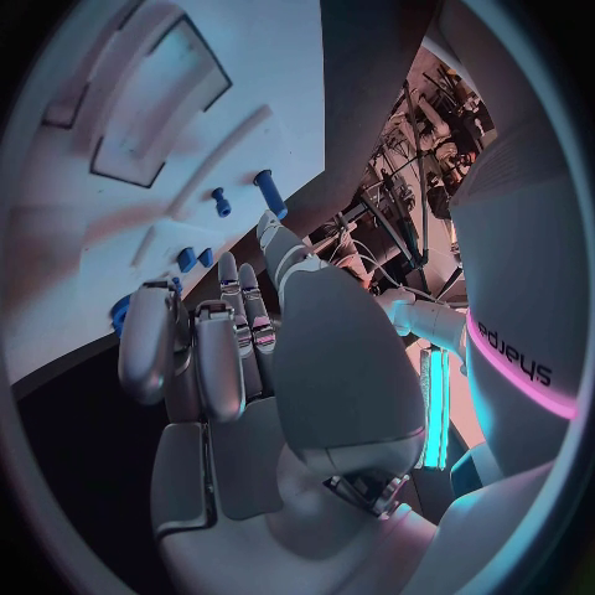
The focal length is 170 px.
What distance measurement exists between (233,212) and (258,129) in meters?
0.097

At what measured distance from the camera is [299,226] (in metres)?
0.461

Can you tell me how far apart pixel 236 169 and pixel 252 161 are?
0.65 inches

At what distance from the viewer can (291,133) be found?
131 mm

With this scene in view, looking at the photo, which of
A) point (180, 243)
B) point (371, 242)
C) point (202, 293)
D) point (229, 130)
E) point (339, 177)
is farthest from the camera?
point (371, 242)

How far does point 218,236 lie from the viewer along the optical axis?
0.698 ft

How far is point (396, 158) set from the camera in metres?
1.995

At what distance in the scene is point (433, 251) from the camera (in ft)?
7.406

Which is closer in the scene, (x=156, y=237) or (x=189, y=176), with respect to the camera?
(x=189, y=176)

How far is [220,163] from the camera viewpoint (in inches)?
4.29

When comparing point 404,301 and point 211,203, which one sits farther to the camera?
point 404,301

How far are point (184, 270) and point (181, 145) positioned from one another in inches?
5.04

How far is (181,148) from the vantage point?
79 millimetres

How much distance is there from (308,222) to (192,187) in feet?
1.322

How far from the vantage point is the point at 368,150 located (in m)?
0.256

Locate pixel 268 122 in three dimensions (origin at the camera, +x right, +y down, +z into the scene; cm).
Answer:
(-2.0, -11.1, 10.4)

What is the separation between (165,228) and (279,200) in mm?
114

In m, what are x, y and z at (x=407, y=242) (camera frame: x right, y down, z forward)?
(0.494, -0.189, 0.610)

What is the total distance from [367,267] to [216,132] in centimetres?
153.3

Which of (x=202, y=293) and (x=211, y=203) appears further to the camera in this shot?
(x=202, y=293)

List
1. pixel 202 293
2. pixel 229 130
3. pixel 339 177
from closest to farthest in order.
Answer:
1. pixel 229 130
2. pixel 339 177
3. pixel 202 293

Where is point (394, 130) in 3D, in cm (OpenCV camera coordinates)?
(162.9, -213.0, 186.4)

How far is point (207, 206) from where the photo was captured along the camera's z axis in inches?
5.65
